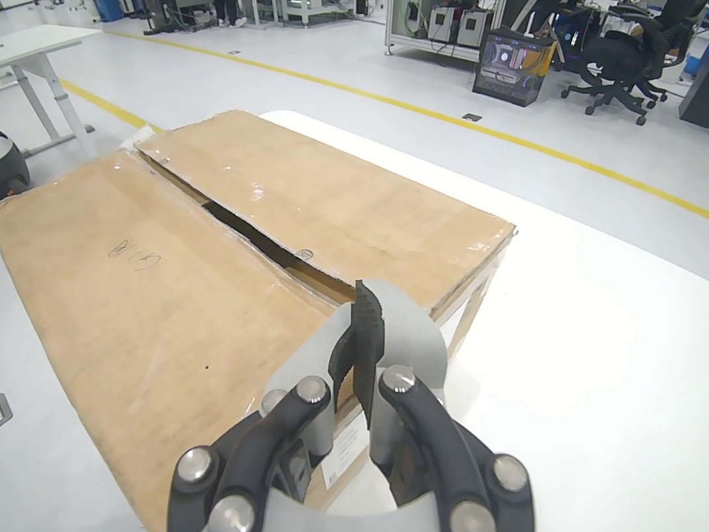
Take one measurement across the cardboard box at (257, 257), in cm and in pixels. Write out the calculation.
True size ≈ 23.3 cm
Endpoints: (63, 387), (387, 171)
Size in pixels = √((387 - 63)² + (387 - 171)²) = 389 px
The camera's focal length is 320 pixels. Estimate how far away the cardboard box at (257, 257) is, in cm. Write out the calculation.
Distance from the camera = focal length · true size / size in pixels = 320 · 23.3 / 389 = 19.2 cm
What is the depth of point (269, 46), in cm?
334.3
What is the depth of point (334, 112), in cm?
222.7
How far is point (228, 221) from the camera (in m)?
0.218
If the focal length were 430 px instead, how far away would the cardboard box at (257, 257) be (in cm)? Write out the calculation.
Distance from the camera = focal length · true size / size in pixels = 430 · 23.3 / 389 = 25.8 cm
